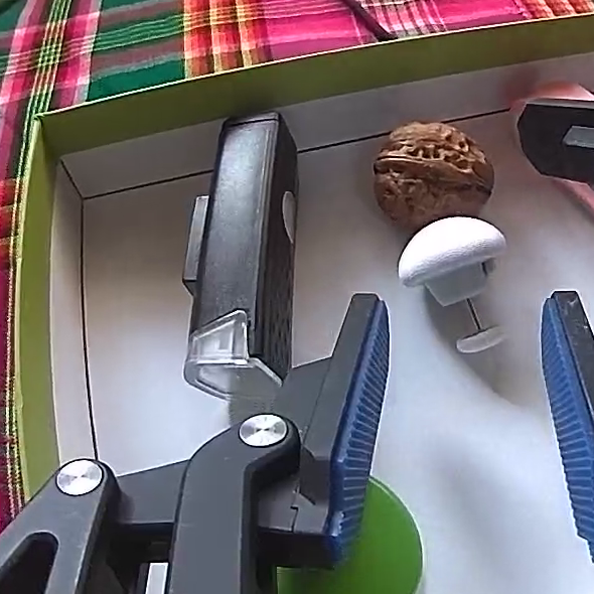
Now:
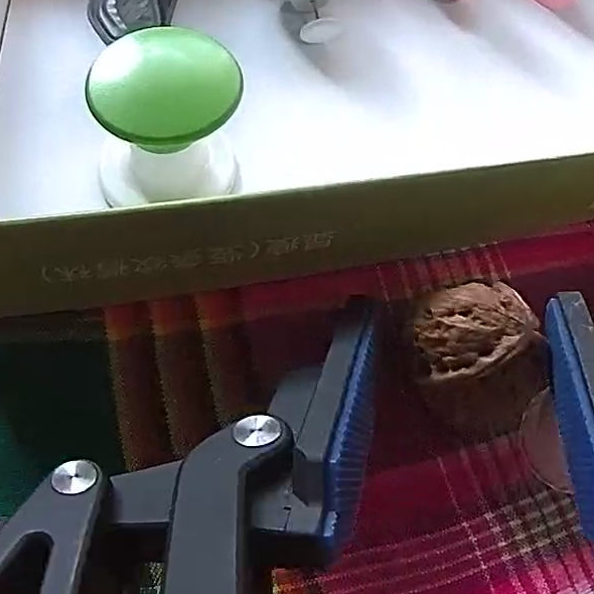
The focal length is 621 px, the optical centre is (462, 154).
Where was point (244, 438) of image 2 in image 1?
on the gripper
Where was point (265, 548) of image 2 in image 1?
on the gripper
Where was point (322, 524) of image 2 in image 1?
on the gripper
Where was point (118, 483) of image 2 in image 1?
on the gripper
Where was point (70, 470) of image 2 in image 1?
on the gripper
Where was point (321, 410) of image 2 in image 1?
on the gripper
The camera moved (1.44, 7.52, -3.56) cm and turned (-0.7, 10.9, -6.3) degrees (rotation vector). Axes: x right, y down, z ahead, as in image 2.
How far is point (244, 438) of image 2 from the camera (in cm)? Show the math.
In image 1: it moves with the camera, so can't triangulate
Estimated depth ≈ 7.6 cm
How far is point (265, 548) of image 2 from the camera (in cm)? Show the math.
In image 1: it moves with the camera, so can't triangulate
Estimated depth ≈ 6.4 cm
